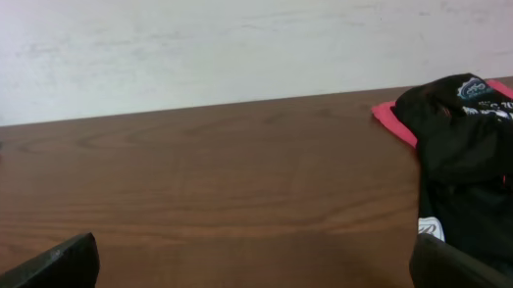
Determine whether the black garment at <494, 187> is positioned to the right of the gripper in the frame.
yep
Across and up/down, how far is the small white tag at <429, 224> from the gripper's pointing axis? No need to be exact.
right by 7 inches and down by 5 inches
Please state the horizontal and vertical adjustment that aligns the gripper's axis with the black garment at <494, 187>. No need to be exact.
right by 10 inches and down by 4 inches
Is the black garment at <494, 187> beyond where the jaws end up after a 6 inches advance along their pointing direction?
yep
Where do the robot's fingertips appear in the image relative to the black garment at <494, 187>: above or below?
below
